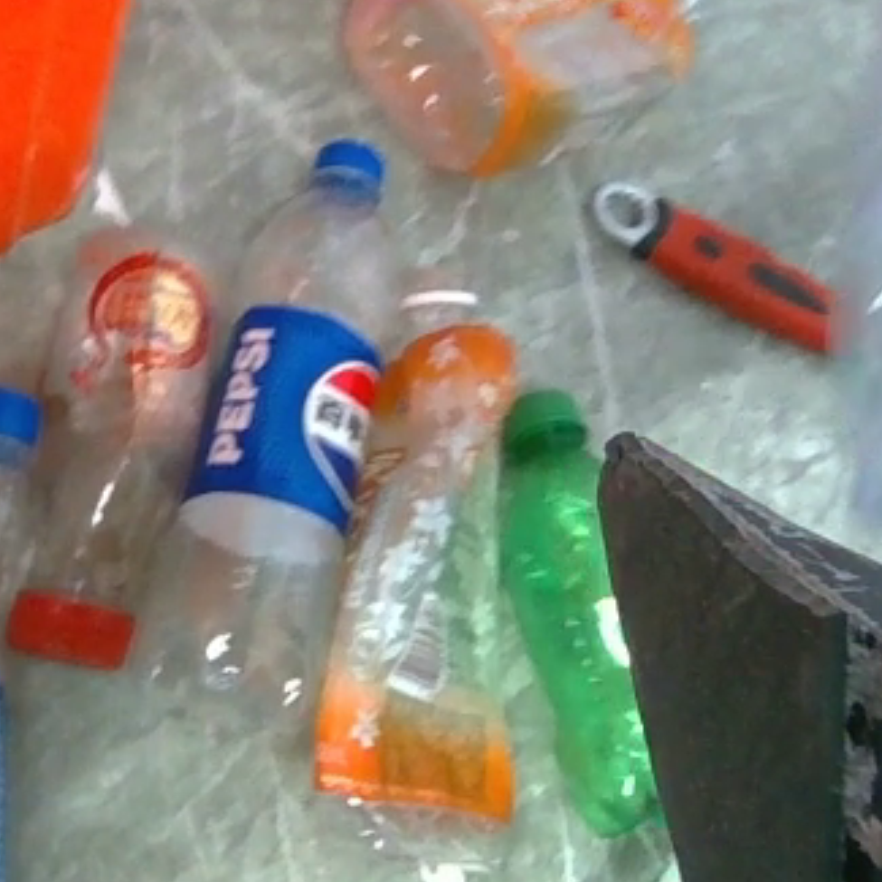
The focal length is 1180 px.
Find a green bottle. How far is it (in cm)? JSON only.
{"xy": [552, 538], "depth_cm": 41.5}
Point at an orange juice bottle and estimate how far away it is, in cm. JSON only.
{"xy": [522, 20], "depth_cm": 52.3}
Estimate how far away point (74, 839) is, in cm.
37.6
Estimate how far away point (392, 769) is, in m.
0.36
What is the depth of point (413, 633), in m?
0.38
